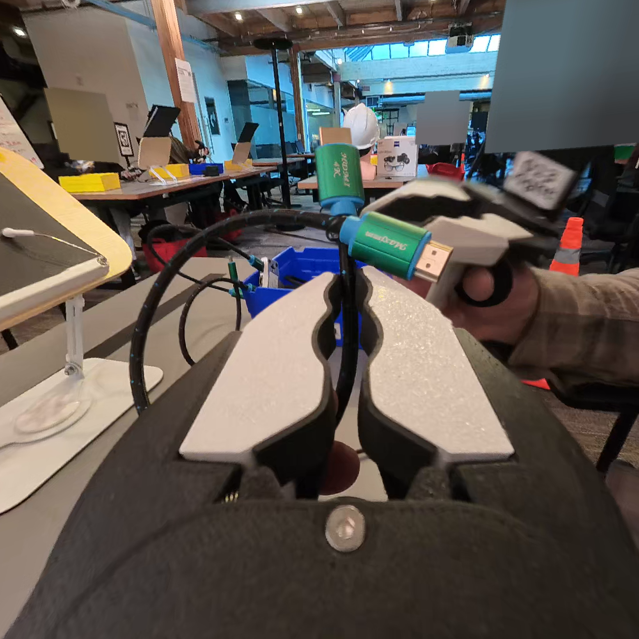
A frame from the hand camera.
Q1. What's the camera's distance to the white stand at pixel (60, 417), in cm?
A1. 44.1 centimetres

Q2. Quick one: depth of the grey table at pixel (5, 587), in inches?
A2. 11.6 inches

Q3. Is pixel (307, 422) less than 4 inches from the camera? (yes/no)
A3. yes

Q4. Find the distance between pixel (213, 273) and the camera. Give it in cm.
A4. 87.9 centimetres

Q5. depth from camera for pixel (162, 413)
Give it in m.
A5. 0.075 metres

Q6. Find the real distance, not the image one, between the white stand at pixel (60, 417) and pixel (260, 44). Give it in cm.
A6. 403.2 centimetres

